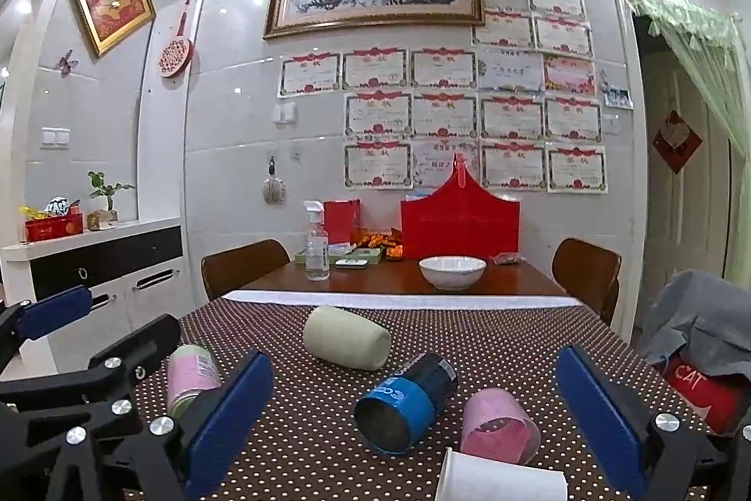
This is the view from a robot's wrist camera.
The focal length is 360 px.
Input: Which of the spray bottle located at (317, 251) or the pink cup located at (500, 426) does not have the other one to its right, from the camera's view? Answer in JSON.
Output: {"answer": "the pink cup"}
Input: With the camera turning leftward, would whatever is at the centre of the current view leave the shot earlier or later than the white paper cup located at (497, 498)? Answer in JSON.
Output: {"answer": "later"}
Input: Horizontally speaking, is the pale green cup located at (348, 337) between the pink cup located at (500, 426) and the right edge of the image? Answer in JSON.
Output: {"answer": "no"}
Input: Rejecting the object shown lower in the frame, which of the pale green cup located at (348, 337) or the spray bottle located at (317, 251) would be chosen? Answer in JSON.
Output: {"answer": "the spray bottle"}
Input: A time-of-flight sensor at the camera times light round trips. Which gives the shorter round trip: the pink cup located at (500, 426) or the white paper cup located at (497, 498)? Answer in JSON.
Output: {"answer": "the white paper cup"}
